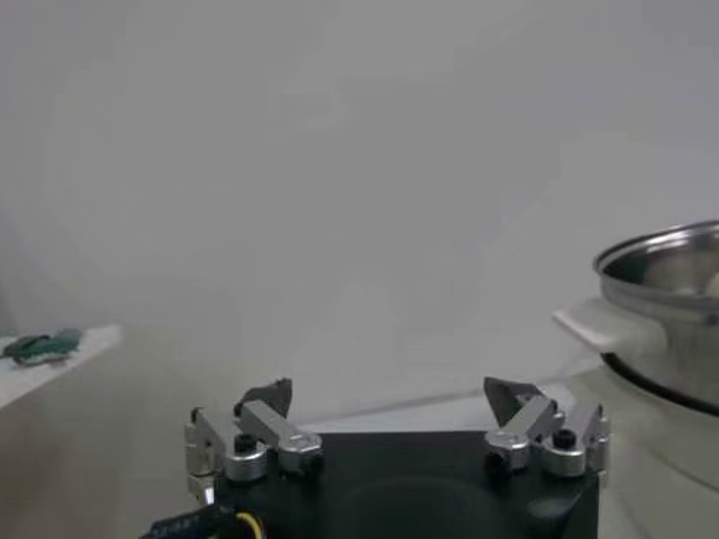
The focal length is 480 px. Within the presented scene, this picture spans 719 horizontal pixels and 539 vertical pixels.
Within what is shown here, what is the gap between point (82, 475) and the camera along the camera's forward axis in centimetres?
74.4

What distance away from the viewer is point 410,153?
0.635m

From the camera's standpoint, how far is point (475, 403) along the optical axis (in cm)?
66.4

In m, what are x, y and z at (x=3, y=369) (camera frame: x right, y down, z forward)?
(-0.350, 0.098, 0.471)

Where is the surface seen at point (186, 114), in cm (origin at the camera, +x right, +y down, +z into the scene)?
(-22.8, -20.3, 63.6)

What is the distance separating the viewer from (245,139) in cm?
64.0

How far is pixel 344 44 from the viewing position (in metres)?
0.612

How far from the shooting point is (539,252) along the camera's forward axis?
2.141 ft

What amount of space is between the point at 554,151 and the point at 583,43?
0.135 m

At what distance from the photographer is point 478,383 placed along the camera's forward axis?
690mm

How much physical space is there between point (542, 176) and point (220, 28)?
45.8 centimetres

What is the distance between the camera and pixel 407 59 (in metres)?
0.612

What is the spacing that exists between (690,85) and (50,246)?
88.2 cm

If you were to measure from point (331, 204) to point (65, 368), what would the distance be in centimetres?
36.1

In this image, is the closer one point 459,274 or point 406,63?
point 406,63

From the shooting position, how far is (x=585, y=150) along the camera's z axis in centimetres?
62.4

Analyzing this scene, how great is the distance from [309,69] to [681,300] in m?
0.505

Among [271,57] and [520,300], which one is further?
[520,300]

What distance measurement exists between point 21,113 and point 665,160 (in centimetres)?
85.6

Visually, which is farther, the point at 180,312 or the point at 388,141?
the point at 180,312

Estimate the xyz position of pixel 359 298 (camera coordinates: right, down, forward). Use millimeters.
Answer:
(0, 40, 675)
